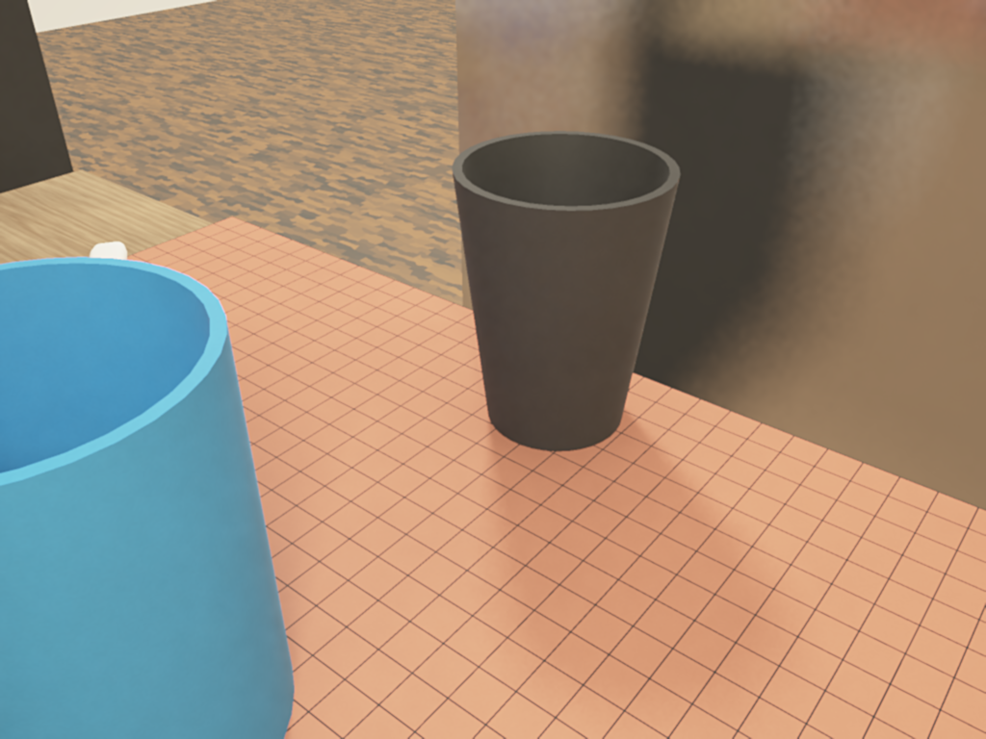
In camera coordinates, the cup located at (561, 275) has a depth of 25.2 cm.
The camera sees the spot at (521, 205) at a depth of 24.2 cm.
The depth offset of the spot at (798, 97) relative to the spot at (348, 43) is -347.0 cm.
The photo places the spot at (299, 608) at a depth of 23.9 cm.
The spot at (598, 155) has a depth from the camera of 29.4 cm.
